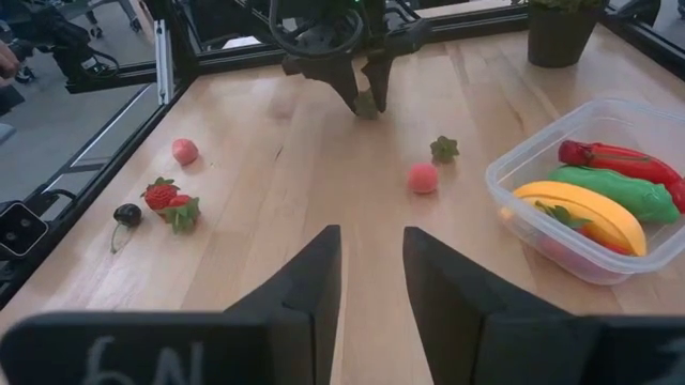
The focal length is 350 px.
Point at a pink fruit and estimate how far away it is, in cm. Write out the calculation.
Location: (422, 182)
Edges: (408, 178), (437, 178)
Span in pixels = 437 - 408 = 29 px
Physical span ~ 2.7 cm
Depth = focal length * physical span / span in pixels = 350 * 2.7 / 29 = 32.6 cm
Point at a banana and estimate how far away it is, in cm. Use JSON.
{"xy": [614, 229], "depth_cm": 24.0}
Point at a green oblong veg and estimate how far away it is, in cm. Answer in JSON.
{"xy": [640, 196], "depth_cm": 25.9}
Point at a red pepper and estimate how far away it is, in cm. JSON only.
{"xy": [597, 155], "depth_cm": 29.2}
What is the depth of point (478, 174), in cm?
34.5
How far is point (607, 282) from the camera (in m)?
0.24
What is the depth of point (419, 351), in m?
0.23
